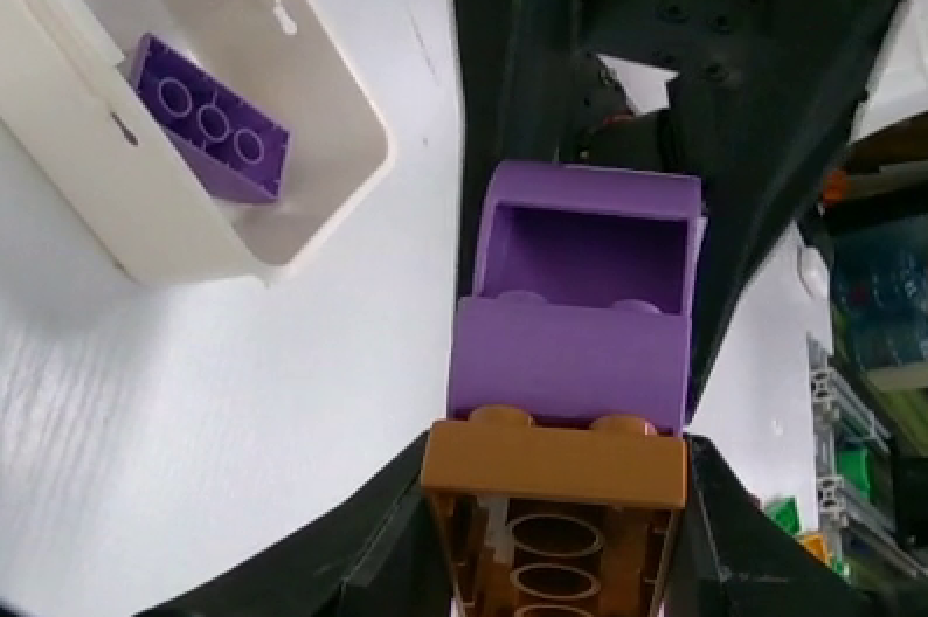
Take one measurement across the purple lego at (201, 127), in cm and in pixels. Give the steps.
Real size ~ 6.3 cm
Edges: (130, 77), (278, 182)
Size in pixels = sqrt((278 - 130)**2 + (182 - 77)**2) = 181 px
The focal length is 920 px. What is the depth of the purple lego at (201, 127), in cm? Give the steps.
Depth = focal length * real size / size in pixels = 920 * 6.3 / 181 = 32.0 cm
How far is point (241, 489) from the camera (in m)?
0.332
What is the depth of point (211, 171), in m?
0.321
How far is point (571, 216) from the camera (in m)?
0.143
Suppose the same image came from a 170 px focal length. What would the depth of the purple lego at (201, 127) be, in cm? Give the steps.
Depth = focal length * real size / size in pixels = 170 * 6.3 / 181 = 5.9 cm
